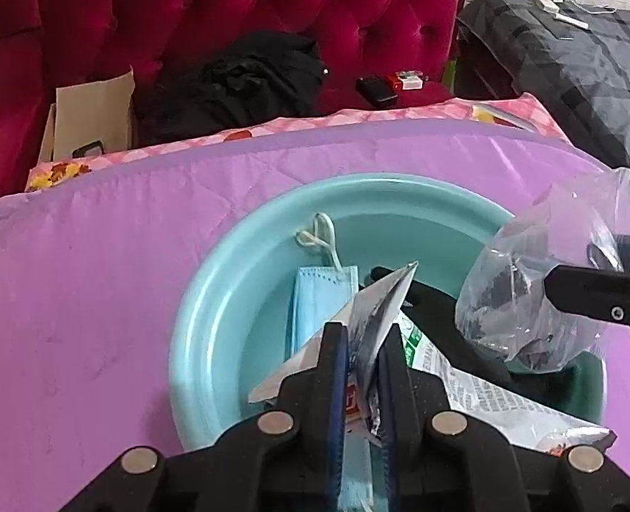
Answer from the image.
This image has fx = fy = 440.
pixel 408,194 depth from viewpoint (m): 0.318
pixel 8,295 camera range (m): 0.343
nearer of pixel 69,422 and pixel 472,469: pixel 472,469
